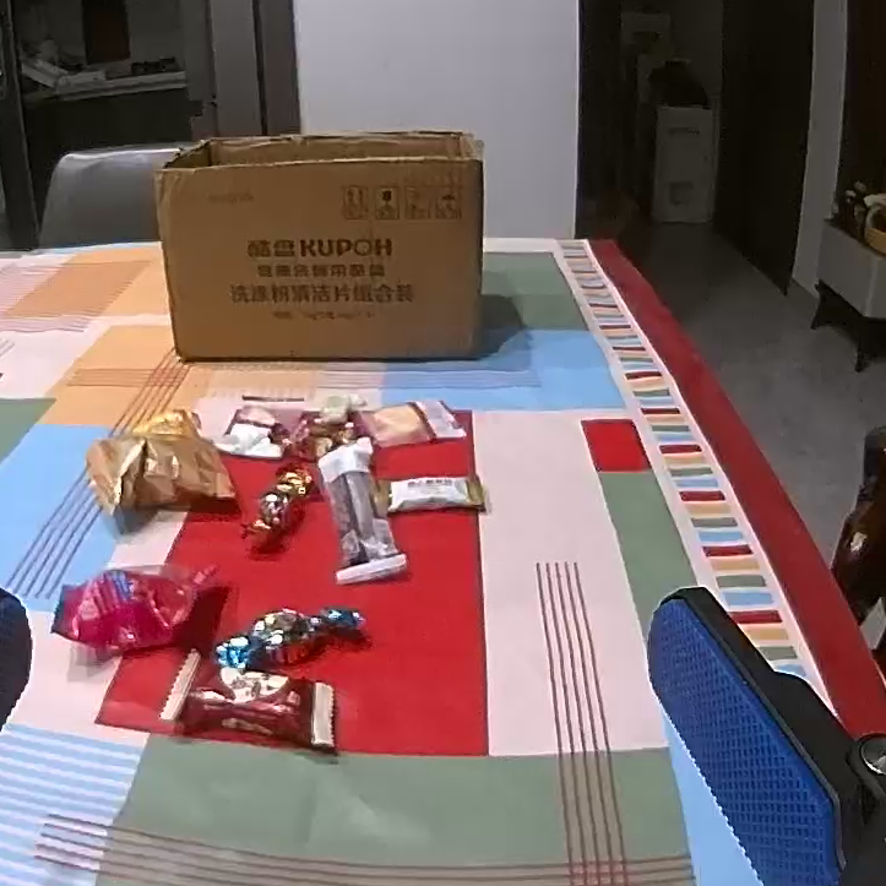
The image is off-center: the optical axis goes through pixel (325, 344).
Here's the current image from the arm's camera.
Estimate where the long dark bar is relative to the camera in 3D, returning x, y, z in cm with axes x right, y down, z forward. [1.2, 7.3, 37.6]
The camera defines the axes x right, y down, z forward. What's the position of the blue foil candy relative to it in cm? [-1.9, 11.3, 30.3]
